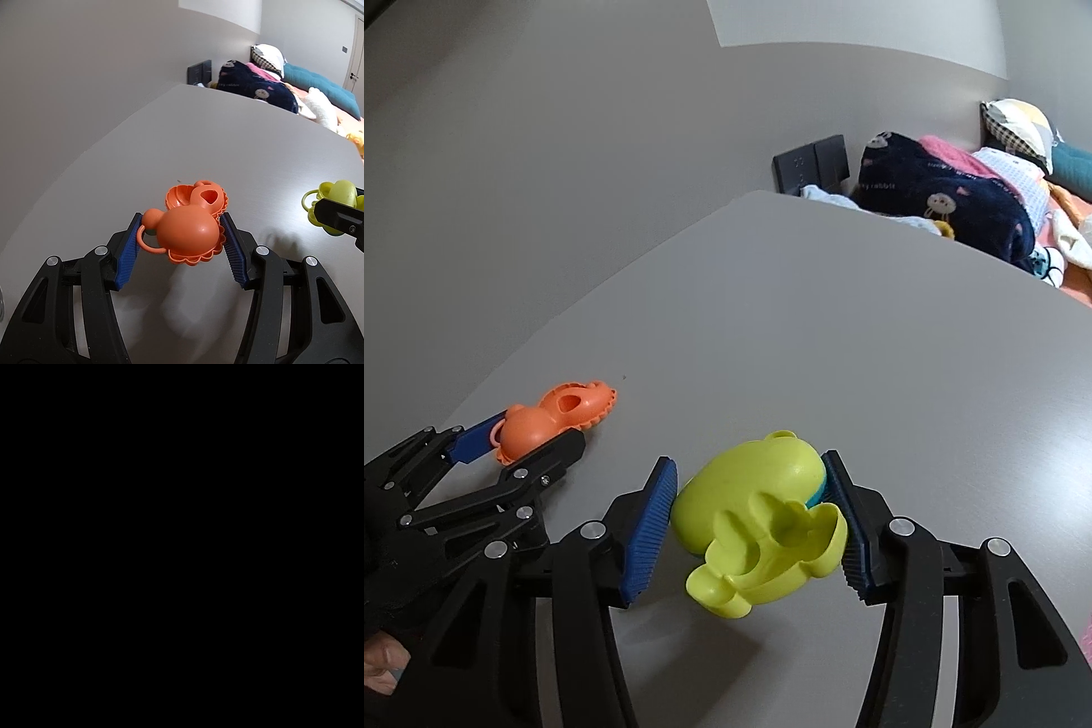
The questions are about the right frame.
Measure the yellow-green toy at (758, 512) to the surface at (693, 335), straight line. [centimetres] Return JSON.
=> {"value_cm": 18.7}
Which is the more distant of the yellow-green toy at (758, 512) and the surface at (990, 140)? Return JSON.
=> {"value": "surface at (990, 140)"}
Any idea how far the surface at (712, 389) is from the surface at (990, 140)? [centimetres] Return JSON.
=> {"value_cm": 181.0}
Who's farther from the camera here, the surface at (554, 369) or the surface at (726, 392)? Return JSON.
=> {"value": "surface at (554, 369)"}
